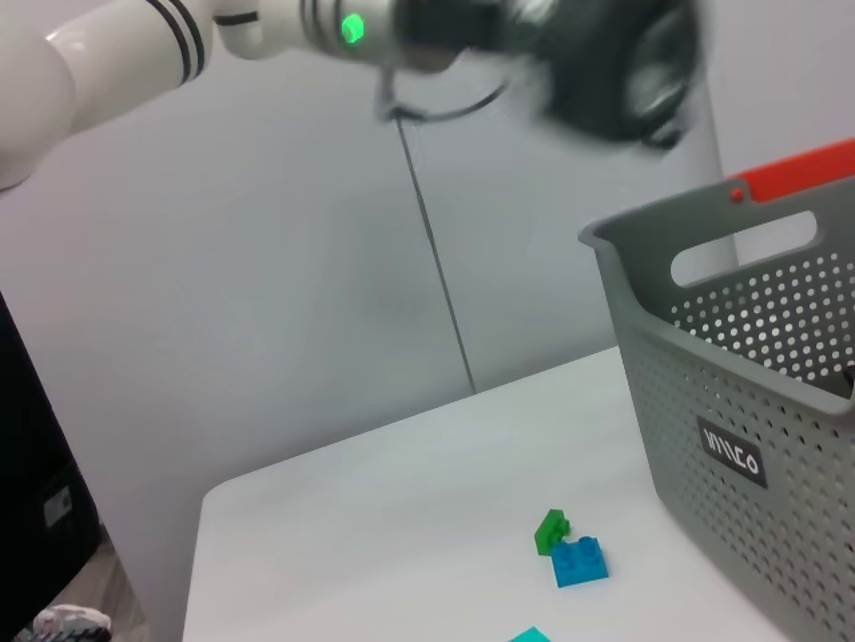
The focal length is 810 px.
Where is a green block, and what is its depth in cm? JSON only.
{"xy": [553, 528], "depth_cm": 53.2}
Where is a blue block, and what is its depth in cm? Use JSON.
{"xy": [577, 562], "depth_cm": 49.8}
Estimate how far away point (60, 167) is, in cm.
73.0
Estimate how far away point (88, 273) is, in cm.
75.6
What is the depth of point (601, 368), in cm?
81.2
